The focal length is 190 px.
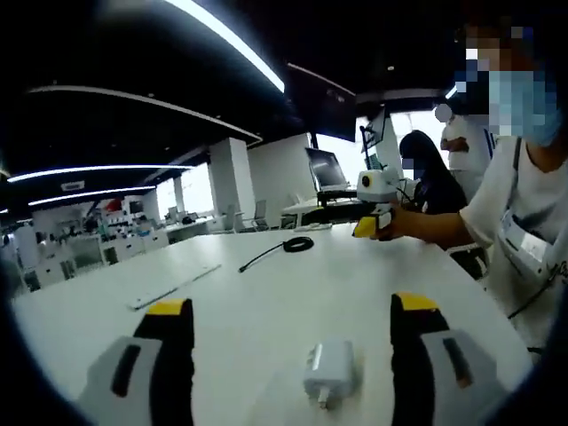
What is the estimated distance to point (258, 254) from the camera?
0.575 m

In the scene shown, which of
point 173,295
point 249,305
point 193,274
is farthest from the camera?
point 193,274

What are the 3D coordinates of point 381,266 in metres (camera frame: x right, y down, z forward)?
(0.184, 0.107, 0.328)

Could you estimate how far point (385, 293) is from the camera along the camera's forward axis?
237 mm

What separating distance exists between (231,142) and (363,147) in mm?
3590

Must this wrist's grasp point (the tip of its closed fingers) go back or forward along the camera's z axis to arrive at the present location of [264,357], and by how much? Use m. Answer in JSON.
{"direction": "forward", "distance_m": 0.035}

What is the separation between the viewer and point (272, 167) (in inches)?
207.34

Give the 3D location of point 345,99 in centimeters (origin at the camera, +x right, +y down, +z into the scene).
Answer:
(36.9, -72.7, 101.2)

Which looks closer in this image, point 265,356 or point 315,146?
point 265,356

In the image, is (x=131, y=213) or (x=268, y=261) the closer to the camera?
(x=268, y=261)

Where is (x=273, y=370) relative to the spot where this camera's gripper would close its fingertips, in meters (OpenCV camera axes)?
(-0.012, 0.108, 0.013)

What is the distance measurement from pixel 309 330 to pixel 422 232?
33.8cm

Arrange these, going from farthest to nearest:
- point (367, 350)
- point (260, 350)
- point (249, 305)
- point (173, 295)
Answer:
1. point (173, 295)
2. point (249, 305)
3. point (260, 350)
4. point (367, 350)

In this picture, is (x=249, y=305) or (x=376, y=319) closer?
(x=376, y=319)

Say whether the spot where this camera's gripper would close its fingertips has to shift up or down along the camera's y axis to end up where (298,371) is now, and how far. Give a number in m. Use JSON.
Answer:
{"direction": "down", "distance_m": 0.104}

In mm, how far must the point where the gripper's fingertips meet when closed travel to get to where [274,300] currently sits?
189

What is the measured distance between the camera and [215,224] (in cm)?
303.2

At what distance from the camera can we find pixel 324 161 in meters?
1.023

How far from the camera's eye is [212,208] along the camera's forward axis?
5499 millimetres

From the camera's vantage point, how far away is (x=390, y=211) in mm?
303

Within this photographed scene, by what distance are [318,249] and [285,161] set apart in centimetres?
487.3

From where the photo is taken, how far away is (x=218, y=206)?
461.8cm

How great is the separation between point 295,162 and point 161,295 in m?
5.011

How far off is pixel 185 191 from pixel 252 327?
21.987 feet

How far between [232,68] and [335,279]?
3.081 metres

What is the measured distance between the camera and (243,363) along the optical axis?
14.9 centimetres

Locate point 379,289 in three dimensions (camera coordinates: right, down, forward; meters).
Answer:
(0.143, 0.121, 0.252)
